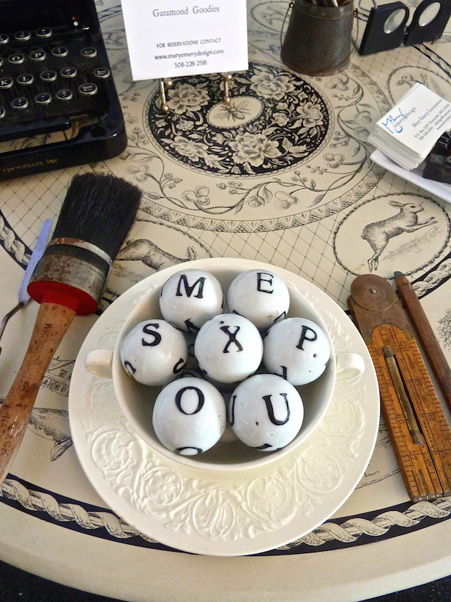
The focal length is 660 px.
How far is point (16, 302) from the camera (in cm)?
43.5
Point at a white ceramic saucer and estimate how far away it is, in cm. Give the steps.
Position in the image: (225, 493)
Edge pixels: (76, 450), (371, 450)
Size in pixels = 371 − 76 = 295 px
True size ≈ 15.7 cm
Distance from the camera = focal length × true size / size in pixels = 660 × 15.7 / 295 = 35.1 cm
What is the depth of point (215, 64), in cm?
52.7
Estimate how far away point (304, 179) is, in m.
0.517
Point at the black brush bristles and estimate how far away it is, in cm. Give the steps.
Position in the image: (98, 211)
Edge pixels: (53, 232), (140, 190)
Size in pixels = √((140 − 53)² + (232 − 190)²) = 97 px
True size ≈ 6.6 cm
Distance from the camera = focal length × true size / size in pixels = 660 × 6.6 / 97 = 44.9 cm
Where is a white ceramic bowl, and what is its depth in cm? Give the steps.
Position in the image: (226, 448)
Edge pixels: (91, 371), (361, 362)
Size in pixels = √((361 − 91)² + (371 − 362)²) = 270 px
True size ≈ 14.4 cm
Distance from the camera = focal length × true size / size in pixels = 660 × 14.4 / 270 = 35.2 cm
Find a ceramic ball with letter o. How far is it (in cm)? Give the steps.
Position in the image: (189, 416)
Edge pixels: (182, 454), (196, 378)
Size in pixels = √((196 − 182)² + (454 − 378)²) = 77 px
True size ≈ 3.8 cm
Distance from the camera = focal length × true size / size in pixels = 660 × 3.8 / 77 = 32.6 cm
